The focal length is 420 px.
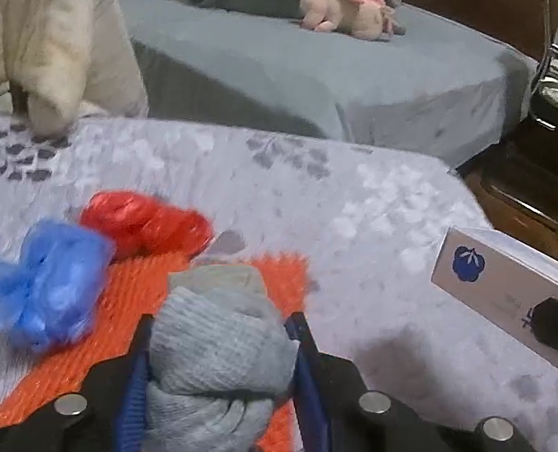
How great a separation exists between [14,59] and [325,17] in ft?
3.25

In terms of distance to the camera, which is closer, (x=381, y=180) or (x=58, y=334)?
(x=58, y=334)

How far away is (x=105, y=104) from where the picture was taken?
1.786 feet

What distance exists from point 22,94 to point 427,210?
457mm

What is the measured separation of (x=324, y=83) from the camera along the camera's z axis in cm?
72.0

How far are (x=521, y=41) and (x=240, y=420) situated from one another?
2.50 m

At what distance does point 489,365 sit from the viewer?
0.835ft

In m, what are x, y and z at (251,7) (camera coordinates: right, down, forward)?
(-0.076, -0.766, 1.335)

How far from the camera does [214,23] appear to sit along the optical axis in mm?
1056

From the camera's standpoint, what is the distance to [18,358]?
0.20 m

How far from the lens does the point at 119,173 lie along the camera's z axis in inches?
13.91

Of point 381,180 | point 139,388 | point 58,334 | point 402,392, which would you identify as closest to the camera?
point 139,388

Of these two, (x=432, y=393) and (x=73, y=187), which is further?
(x=73, y=187)

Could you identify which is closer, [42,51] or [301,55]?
[42,51]

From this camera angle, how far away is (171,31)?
3.099 feet

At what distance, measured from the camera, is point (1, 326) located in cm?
15.3

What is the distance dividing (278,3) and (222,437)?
1.46m

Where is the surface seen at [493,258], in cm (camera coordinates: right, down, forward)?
(9.8, 1.5, 17.4)

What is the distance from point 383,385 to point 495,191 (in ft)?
5.04

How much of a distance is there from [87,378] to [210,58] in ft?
2.74

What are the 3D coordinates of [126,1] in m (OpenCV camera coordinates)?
(-0.510, -0.786, 1.246)

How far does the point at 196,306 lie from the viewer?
0.10 meters

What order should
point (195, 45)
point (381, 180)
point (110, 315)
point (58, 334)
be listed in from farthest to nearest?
point (195, 45)
point (381, 180)
point (110, 315)
point (58, 334)
